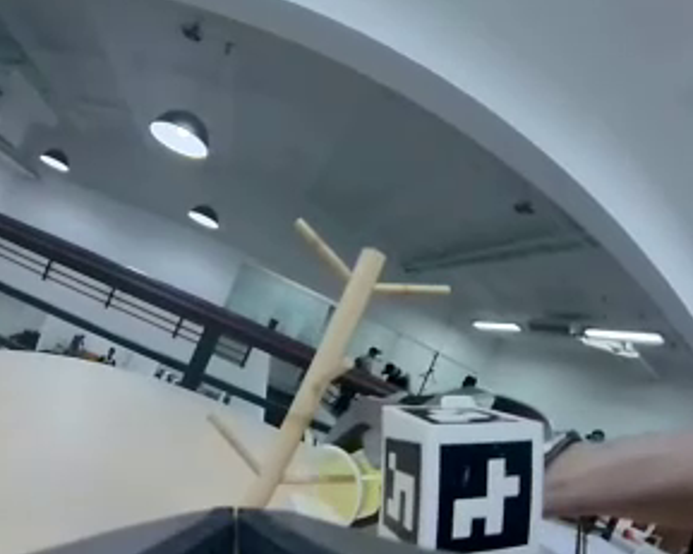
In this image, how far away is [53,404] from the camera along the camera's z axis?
405mm

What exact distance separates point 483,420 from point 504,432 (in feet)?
0.039

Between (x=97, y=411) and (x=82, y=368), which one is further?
(x=82, y=368)

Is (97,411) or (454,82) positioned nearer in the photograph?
(97,411)

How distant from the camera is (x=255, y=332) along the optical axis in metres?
1.154

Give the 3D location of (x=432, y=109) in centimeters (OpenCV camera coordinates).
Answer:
(40.0, -73.8, 161.2)

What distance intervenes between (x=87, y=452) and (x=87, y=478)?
0.205 feet

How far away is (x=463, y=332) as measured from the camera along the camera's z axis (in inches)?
247.33

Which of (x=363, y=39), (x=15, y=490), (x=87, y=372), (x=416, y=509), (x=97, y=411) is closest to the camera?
(x=416, y=509)

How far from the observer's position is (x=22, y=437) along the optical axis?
0.933 feet

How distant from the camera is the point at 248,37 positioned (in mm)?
2847

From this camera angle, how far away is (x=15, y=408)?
326 millimetres

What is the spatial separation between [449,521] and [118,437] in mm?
493

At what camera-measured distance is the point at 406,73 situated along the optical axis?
1.464 metres

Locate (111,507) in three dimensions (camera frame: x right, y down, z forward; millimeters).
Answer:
(-234, 240, 273)

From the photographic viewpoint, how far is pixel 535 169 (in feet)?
5.608

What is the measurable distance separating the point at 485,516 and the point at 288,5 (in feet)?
5.363
